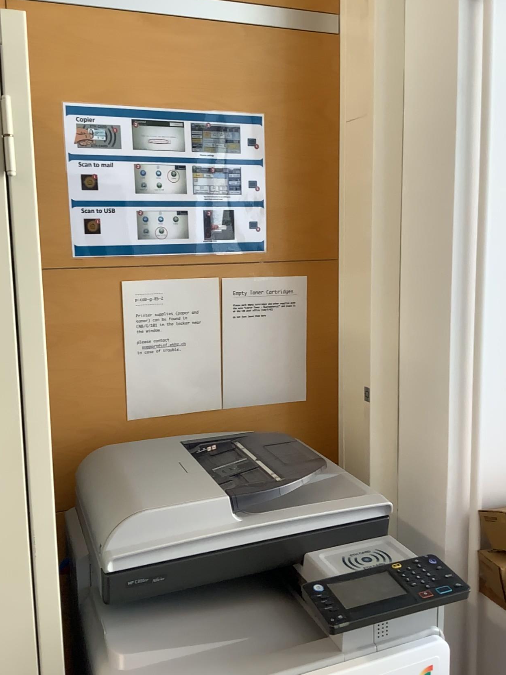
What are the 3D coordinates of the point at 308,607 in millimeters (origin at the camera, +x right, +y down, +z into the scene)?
(85, 415, 1017)

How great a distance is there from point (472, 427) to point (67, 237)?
87cm

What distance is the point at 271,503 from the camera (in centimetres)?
109

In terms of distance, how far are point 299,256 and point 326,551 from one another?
0.69 m

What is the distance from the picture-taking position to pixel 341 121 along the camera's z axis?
1.30m

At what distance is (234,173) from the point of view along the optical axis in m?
1.40

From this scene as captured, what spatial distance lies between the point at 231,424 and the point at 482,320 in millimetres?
591

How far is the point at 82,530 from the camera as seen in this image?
114cm

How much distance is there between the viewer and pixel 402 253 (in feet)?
4.25

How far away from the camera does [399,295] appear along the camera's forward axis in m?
1.32

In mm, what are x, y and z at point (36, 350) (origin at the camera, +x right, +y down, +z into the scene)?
(-267, 16, 806)

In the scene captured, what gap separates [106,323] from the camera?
1.34 meters

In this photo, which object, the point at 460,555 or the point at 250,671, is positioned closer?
the point at 250,671

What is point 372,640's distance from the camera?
3.09 feet

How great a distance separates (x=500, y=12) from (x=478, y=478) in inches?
34.0

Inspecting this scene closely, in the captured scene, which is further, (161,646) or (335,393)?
(335,393)

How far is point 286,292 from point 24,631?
0.88 m

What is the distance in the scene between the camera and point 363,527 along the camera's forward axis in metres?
1.10

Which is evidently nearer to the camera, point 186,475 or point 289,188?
point 186,475

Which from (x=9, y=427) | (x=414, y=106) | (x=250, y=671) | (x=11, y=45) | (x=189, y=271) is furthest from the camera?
(x=189, y=271)

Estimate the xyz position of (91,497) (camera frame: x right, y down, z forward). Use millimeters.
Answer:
(-264, 260, 1074)

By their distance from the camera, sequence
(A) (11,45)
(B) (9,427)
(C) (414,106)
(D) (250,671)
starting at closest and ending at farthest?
(A) (11,45)
(B) (9,427)
(D) (250,671)
(C) (414,106)

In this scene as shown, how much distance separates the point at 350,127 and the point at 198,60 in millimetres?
349
